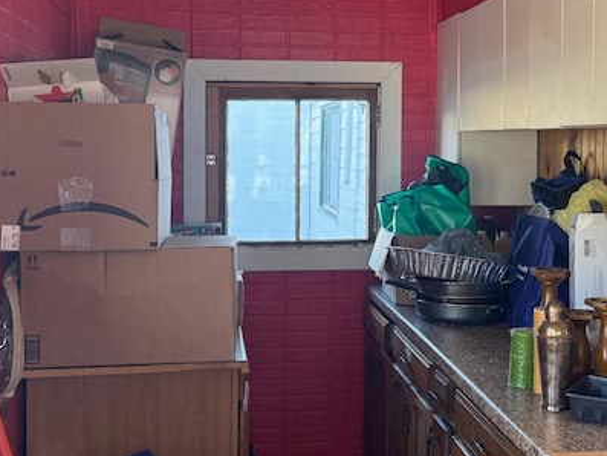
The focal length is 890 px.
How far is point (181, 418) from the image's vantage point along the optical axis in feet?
9.97

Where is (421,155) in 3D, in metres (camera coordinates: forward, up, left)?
(4.25, 0.35, -0.56)

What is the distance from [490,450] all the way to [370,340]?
5.99 ft

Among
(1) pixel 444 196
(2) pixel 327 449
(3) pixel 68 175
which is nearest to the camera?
(3) pixel 68 175

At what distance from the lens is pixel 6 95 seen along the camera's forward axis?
8.90 ft

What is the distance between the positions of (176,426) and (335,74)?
6.10 ft

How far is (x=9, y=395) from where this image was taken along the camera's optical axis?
105 inches

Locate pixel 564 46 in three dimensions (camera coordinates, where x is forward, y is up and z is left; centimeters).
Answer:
(262, 54, -78)

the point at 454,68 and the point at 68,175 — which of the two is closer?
the point at 68,175

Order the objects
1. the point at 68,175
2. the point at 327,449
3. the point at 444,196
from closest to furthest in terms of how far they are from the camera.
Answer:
the point at 68,175 < the point at 444,196 < the point at 327,449

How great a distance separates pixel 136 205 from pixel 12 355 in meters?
0.56

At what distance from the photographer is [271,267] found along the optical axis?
4.19 meters

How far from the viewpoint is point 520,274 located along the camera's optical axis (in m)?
3.07

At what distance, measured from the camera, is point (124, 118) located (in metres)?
2.68

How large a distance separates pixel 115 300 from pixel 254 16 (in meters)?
1.80

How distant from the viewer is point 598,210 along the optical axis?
9.02 ft

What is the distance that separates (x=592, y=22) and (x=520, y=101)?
601mm

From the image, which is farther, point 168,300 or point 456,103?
point 456,103

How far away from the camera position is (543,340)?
2.18 metres

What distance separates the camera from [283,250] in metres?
4.20

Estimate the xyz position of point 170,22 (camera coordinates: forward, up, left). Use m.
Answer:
(4.06, 0.93, 0.60)

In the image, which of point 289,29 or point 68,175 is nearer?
point 68,175

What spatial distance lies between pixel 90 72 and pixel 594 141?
5.60 ft
